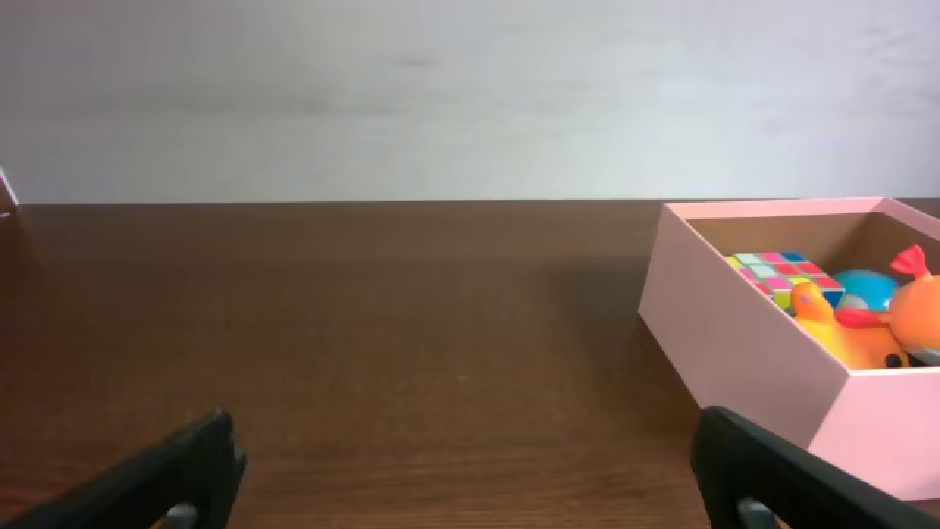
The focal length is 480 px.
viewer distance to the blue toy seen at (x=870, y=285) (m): 0.346
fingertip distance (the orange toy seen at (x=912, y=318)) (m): 0.308
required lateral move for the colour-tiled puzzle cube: right
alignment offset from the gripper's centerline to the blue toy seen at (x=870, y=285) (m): right 0.294, then down 0.093
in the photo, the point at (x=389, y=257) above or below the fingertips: above
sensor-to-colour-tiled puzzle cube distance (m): 0.365
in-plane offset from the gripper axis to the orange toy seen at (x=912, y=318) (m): right 0.253, then down 0.073
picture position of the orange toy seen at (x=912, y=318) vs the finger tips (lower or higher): higher
